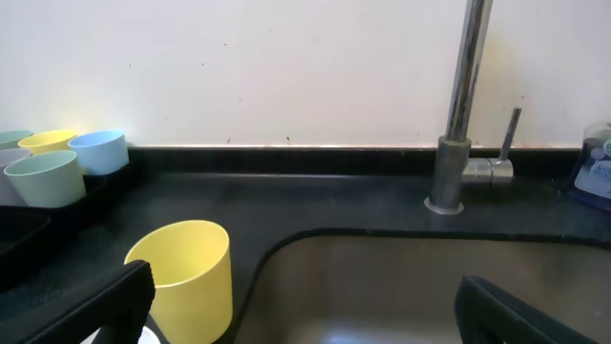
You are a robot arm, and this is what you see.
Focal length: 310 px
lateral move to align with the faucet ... 18.4 cm right
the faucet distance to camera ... 38.0 cm
